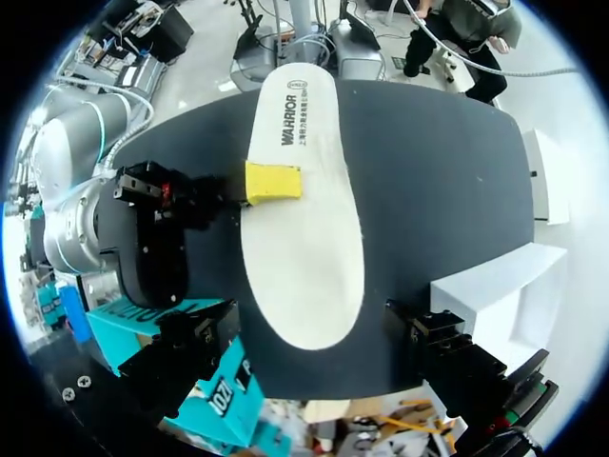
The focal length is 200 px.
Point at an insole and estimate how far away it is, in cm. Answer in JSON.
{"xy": [303, 251], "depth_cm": 13.6}
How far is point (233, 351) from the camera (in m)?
0.312
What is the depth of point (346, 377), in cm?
34.2
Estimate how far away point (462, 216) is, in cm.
30.2
